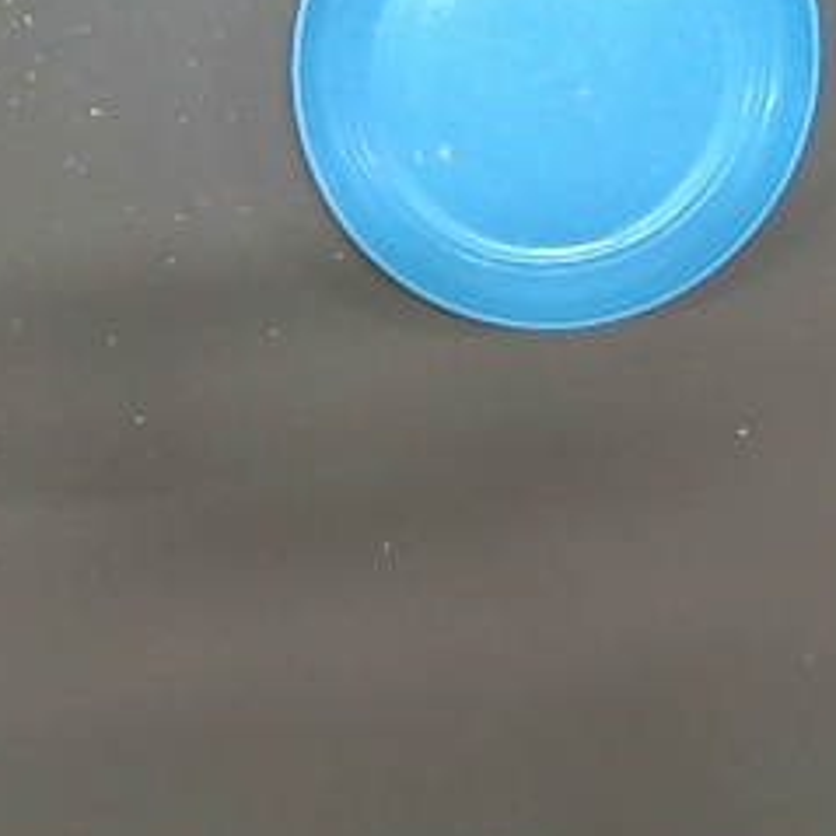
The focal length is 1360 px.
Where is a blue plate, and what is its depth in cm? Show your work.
Position in the image: (561, 26)
Edges: (295, 61), (816, 61)
Size in the image = 816 - 295 = 521 px
Actual size: about 19.7 cm
Distance = focal length * actual size / size in the image = 1360 * 19.7 / 521 = 51.4 cm
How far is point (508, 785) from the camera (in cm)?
63.2
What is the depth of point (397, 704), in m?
0.619
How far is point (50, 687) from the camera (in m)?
0.613
